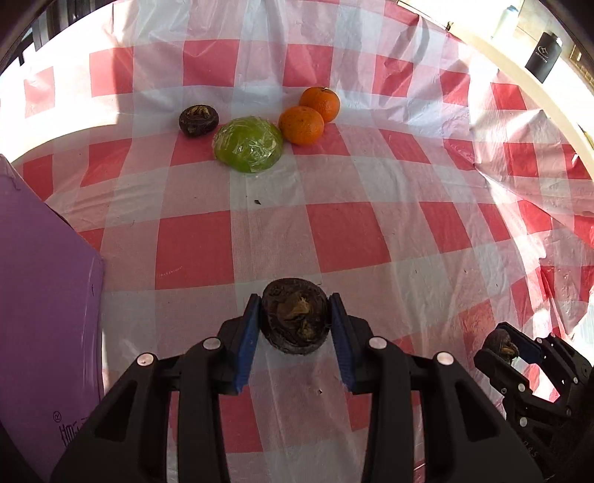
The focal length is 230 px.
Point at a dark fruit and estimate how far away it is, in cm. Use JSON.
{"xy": [293, 317], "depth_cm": 10.4}
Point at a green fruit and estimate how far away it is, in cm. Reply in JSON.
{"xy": [248, 145], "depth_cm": 16.1}
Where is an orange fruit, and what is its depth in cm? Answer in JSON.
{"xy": [300, 125], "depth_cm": 17.7}
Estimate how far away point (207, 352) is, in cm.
7.0
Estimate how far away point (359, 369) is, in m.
0.069
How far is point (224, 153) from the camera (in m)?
0.164
